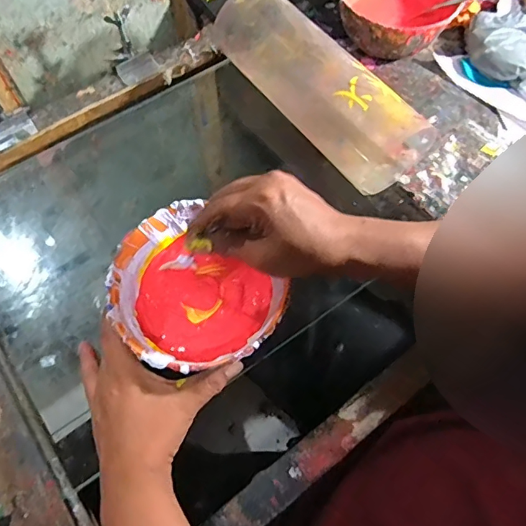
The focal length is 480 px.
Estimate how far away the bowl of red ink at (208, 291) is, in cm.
48.3
